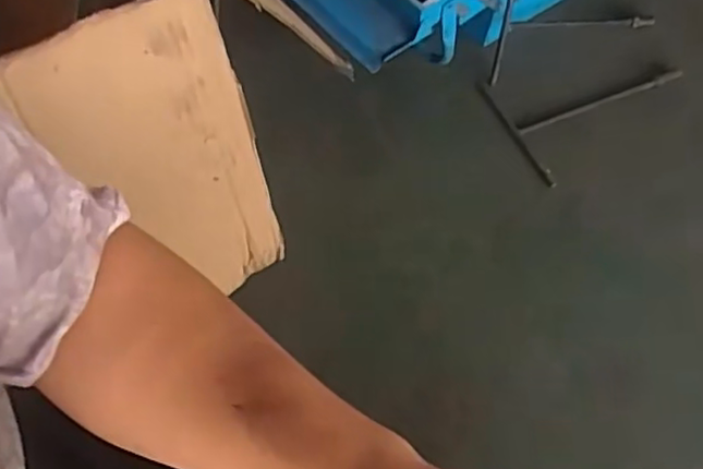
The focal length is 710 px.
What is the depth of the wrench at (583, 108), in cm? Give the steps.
Edges: (545, 187), (678, 70)
Real span across the view ≈ 26.2 cm
Span in pixels = √((678 − 545)² + (187 − 70)²) = 177 px
Depth = focal length × real span ÷ span in pixels = 710 × 26.2 ÷ 177 = 105.1 cm
